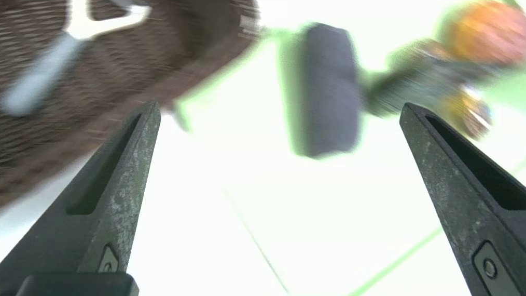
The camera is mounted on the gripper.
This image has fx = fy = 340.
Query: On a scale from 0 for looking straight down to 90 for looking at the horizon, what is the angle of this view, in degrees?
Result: roughly 9°
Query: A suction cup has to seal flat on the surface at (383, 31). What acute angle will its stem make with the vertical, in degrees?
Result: roughly 0°
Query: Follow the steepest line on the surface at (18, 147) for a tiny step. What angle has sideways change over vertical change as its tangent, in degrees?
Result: roughly 87°
